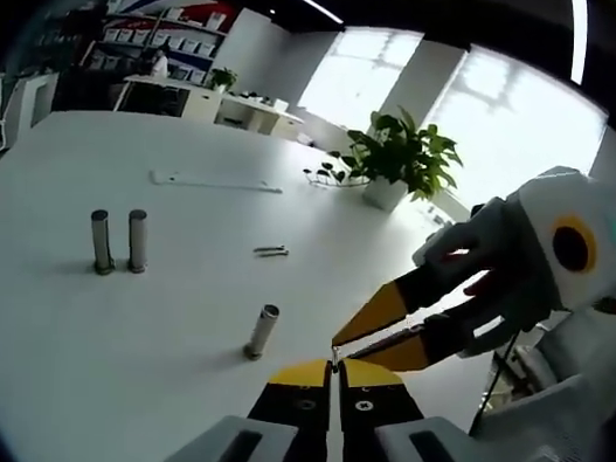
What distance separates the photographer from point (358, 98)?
327.8 centimetres

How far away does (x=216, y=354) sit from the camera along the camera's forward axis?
190 millimetres

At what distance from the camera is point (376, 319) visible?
11.9cm

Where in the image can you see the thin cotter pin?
(336, 365)

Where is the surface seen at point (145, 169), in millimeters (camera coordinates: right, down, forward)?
(-321, -127, 401)

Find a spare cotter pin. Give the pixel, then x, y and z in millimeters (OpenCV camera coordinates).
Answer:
(276, 248), at (-47, 26, 370)

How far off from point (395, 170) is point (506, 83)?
2.521m

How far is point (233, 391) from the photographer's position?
167 mm

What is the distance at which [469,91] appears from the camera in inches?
79.58

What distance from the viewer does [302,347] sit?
23.7cm

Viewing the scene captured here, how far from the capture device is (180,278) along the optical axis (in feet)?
0.801

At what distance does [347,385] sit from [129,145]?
2.102 ft

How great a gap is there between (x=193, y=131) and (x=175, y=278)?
0.673 m

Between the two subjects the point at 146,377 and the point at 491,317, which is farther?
the point at 146,377

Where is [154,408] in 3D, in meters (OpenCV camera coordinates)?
(-0.119, 0.127, 0.122)

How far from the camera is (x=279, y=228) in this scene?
430mm

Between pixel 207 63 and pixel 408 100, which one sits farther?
pixel 207 63

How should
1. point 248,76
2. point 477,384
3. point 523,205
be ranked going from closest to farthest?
point 523,205, point 477,384, point 248,76

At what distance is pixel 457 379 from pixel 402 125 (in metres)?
0.754

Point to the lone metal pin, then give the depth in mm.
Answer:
(261, 332), 188 mm
